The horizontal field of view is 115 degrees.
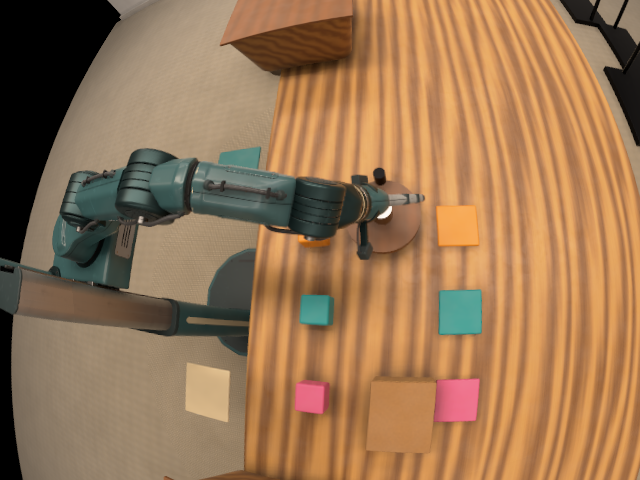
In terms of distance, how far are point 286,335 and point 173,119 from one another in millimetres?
2351

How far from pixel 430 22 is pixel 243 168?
863 millimetres

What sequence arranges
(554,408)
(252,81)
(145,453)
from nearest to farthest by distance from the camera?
(554,408) → (145,453) → (252,81)

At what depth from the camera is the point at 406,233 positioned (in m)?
0.627

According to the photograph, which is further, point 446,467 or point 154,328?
point 154,328

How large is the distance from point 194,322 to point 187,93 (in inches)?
89.49

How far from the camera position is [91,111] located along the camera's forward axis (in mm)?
2907

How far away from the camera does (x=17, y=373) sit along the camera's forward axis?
2.251 meters

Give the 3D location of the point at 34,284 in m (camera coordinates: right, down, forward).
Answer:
(-0.507, 0.079, 0.399)

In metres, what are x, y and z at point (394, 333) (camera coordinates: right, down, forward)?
(0.149, 0.188, 0.607)

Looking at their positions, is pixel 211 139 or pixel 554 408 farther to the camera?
pixel 211 139

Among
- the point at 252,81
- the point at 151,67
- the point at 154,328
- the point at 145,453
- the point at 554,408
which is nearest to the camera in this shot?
the point at 554,408

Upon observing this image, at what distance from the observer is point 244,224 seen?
1.846 m

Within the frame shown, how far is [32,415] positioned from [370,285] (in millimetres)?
3934

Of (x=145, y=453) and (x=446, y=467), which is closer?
(x=446, y=467)

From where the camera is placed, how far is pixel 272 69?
877 millimetres

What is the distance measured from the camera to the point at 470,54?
0.731 meters

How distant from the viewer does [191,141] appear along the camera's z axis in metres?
2.176

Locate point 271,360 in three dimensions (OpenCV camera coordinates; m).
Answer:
(-0.106, 0.264, 0.658)

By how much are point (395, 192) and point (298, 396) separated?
0.464 metres

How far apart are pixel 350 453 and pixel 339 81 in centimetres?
92.5

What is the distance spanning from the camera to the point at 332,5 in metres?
0.661

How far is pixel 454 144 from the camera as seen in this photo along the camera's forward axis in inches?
26.63
